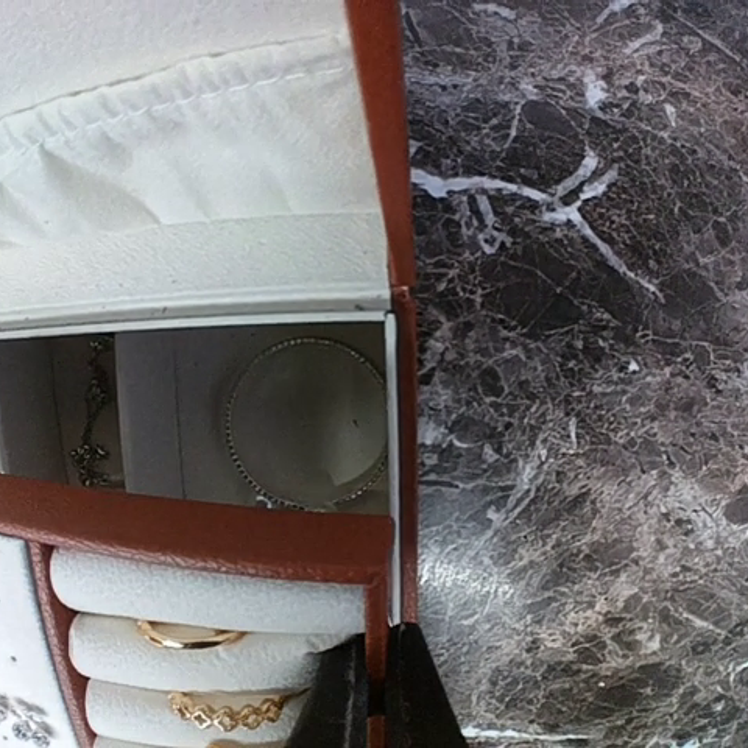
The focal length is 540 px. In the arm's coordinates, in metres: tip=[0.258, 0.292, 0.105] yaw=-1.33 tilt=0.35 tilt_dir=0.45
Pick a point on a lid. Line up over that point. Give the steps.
Lid: at (175, 159)
Going straight down, the gripper lands at: (375, 646)
Offset right in the picture: about -0.039 m
Offset up in the picture: about 0.093 m
Picture right, in the arm's axes = (cos(yaw), sin(yaw)) = (cos(-1.33), sin(-1.33)) = (0.238, -0.971)
Picture up, in the arm's axes = (-sin(yaw), cos(yaw)) = (0.971, 0.238)
Move = offset right * picture right + offset up * picture up = -0.039 * (0.238, -0.971) + 0.093 * (0.971, 0.238) = (0.081, 0.060) m
Target = tip + move = (0.258, 0.292) + (0.081, 0.060) = (0.339, 0.352) m
Length of the move = sqrt(0.081^2 + 0.060^2) = 0.101 m
Lined up before moving (within 0.02 m)? 0.101 >= 0.02, so no
